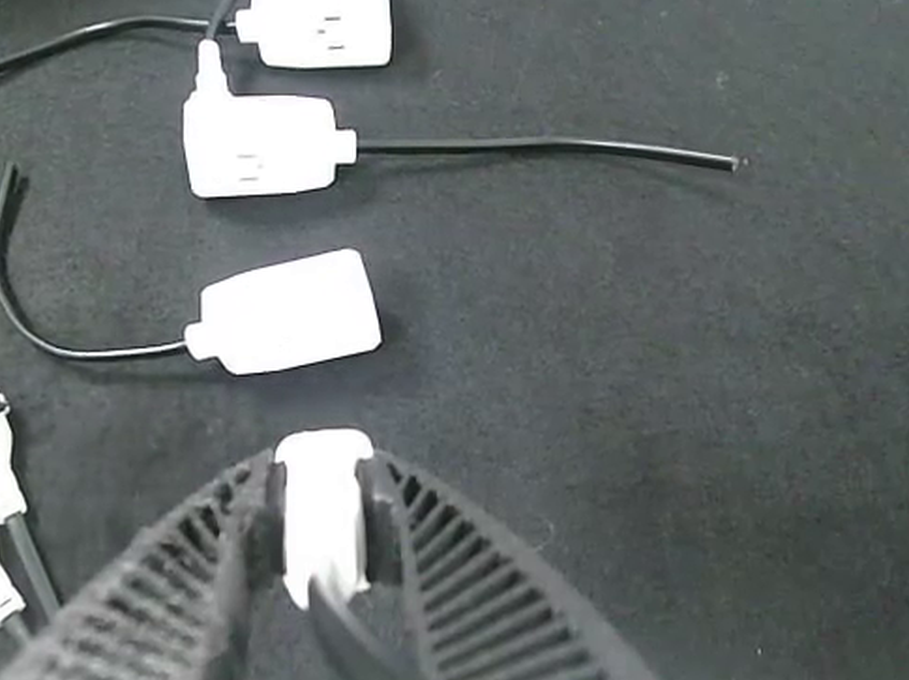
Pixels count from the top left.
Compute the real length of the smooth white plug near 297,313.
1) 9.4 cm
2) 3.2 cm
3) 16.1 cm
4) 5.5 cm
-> 4
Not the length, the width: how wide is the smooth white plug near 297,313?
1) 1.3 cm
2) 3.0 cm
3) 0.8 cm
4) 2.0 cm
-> 2
